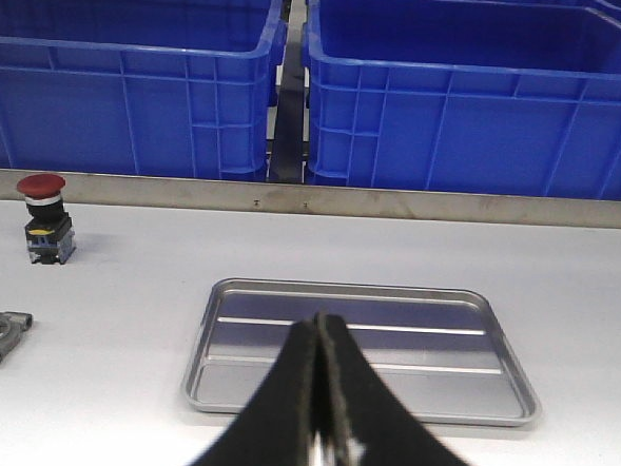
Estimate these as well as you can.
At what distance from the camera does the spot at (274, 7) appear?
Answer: Approx. 60.3 centimeters.
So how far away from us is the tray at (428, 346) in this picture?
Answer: Approx. 38.9 centimeters.
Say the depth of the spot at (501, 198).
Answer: Approx. 54.1 centimeters.
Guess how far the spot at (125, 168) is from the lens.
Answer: Approx. 54.8 centimeters.
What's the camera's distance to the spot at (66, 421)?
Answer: Approx. 32.0 centimeters.
